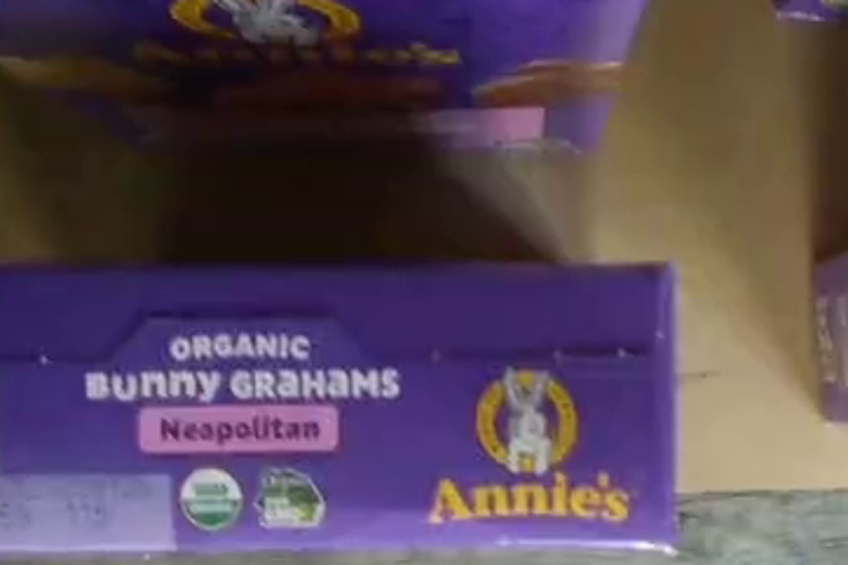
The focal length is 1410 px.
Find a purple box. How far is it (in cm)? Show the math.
Position in the image: (12, 409)
Opposite edges: (245, 270), (245, 549)
Size in the image = 549 - 270 = 279 px
Physical size ~ 4.4 cm
Distance from the camera = focal length * physical size / size in the image = 1410 * 4.4 / 279 = 22.2 cm
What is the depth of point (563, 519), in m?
0.22
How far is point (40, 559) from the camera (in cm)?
50.1
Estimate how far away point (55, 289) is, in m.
0.22
